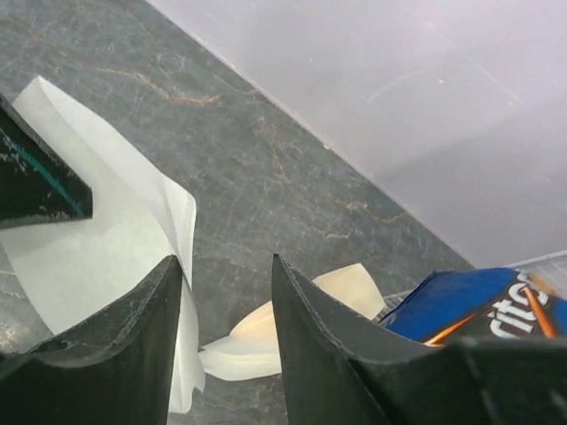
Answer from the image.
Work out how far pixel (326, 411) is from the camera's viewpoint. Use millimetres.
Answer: 72 millimeters.
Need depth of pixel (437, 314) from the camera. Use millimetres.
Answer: 347 millimeters.
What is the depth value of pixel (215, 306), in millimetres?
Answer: 503 millimeters.
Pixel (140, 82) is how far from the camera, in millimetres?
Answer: 577 millimeters.
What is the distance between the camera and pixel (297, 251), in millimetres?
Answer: 579 millimeters.
